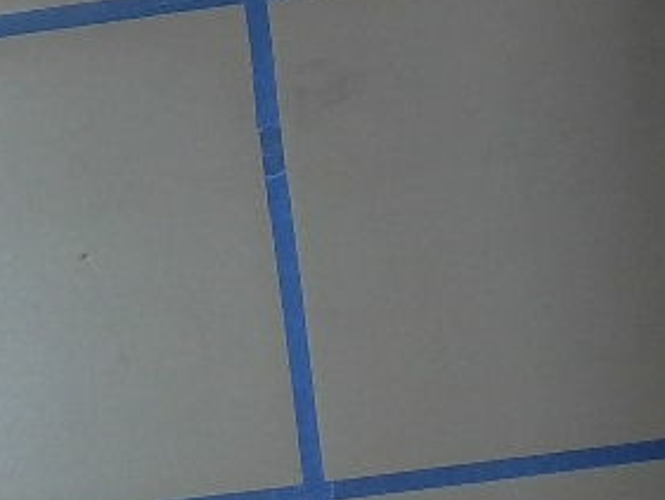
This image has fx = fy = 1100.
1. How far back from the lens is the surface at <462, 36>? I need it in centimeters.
50.0 cm
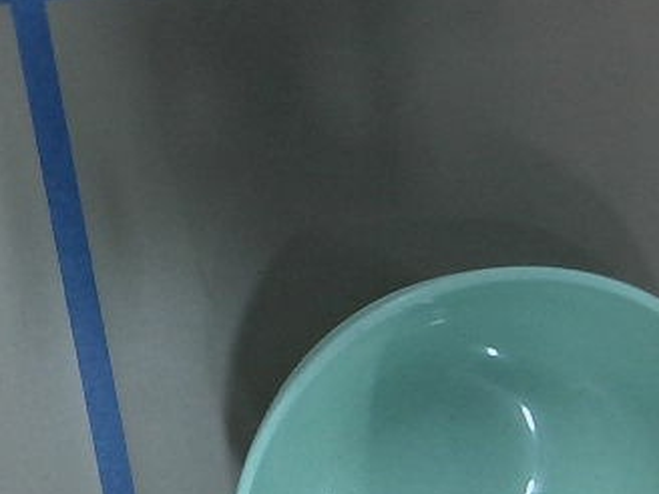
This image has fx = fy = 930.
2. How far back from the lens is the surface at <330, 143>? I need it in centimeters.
29.2 cm
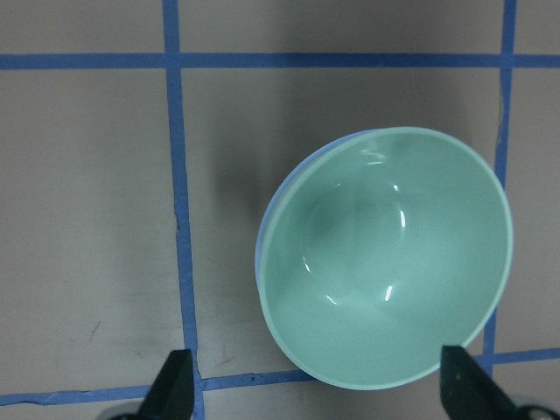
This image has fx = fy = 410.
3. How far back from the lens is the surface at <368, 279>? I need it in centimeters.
29.8 cm
